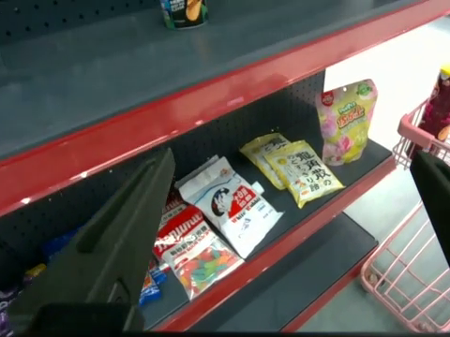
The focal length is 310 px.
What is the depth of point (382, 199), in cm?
125.6
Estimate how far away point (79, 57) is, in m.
0.375
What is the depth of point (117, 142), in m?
0.277
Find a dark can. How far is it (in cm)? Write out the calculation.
Location: (179, 21)
Edge pixels: (163, 14), (207, 14)
Size in pixels = 207 - 163 = 44 px
True size ~ 5.9 cm
Distance = focal length * true size / size in pixels = 310 * 5.9 / 44 = 41.6 cm
